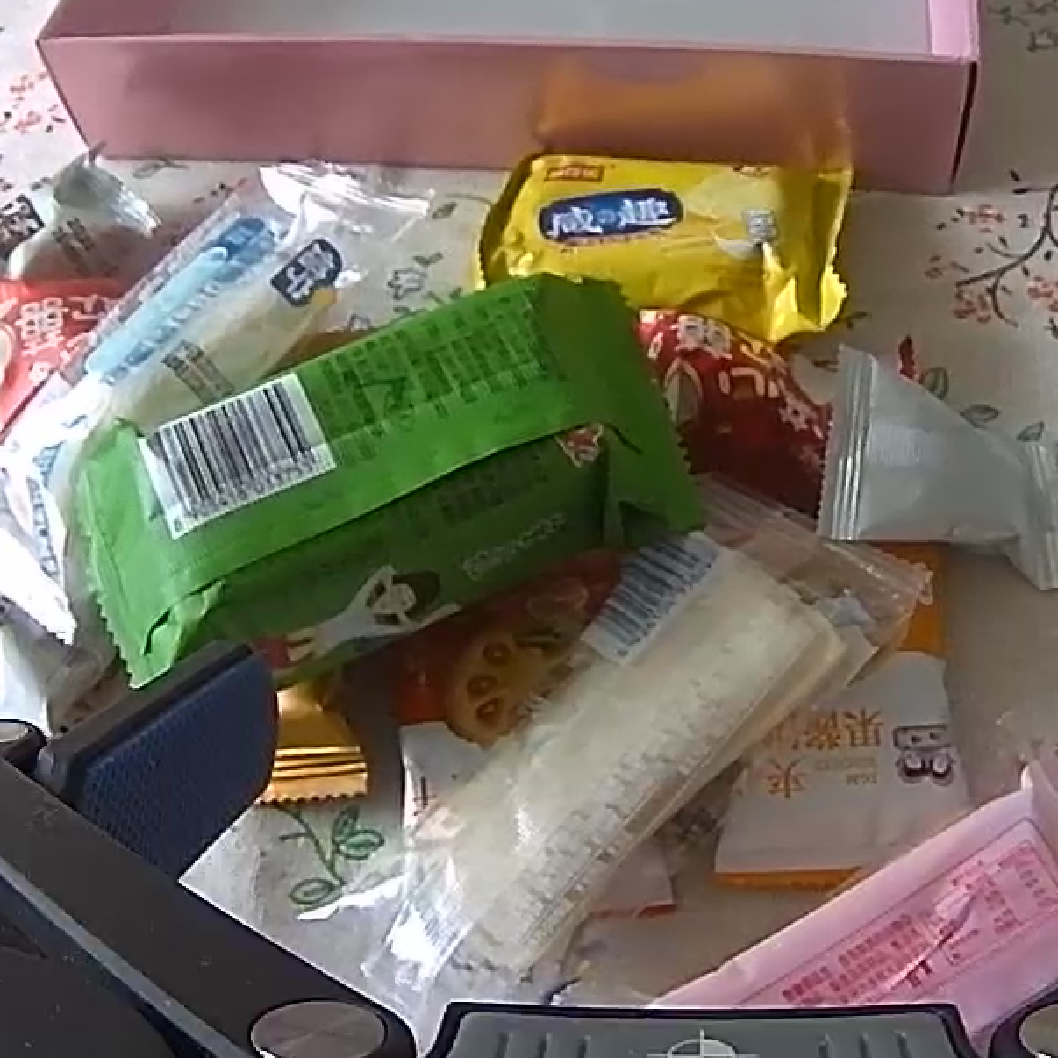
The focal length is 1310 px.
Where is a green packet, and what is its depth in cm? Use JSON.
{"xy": [372, 478], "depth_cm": 21.2}
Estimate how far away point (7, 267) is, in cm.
29.4
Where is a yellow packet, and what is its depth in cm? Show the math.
Location: (671, 232)
Endpoints: (479, 247), (839, 253)
Size in pixels = sqrt((839 - 479)^2 + (253 - 247)^2) = 360 px
Actual size: about 8.3 cm
Distance = focal length * actual size / size in pixels = 1310 * 8.3 / 360 = 30.2 cm
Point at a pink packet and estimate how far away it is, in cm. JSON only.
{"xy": [916, 916], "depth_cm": 19.6}
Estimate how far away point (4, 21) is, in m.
0.40
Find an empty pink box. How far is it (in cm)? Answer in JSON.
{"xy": [530, 92], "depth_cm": 32.0}
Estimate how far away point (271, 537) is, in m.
0.20
